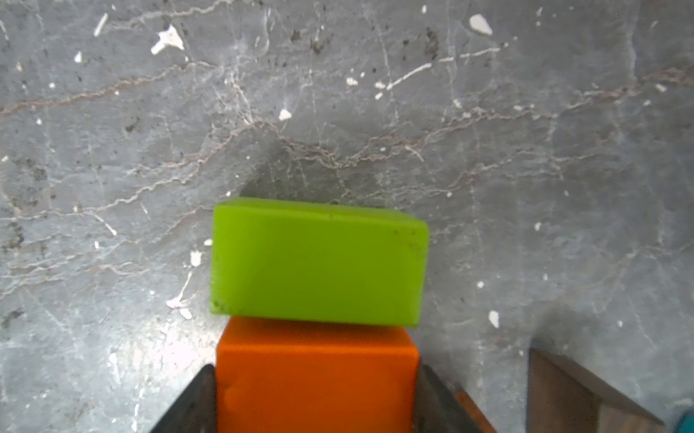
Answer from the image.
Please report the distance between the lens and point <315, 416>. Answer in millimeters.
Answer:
88 millimeters
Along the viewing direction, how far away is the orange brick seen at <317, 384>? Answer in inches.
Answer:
3.4 inches
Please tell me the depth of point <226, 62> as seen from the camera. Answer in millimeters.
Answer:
101 millimeters
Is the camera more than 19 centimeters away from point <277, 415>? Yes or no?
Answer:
no
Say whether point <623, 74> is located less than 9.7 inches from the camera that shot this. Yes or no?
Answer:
yes
